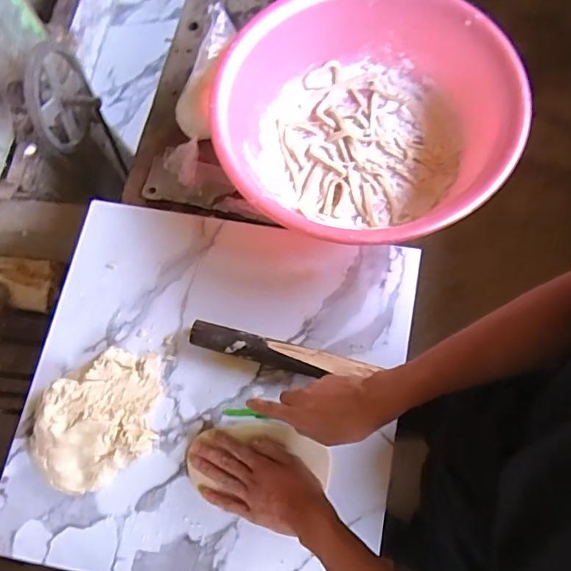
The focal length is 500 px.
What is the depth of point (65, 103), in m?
0.960
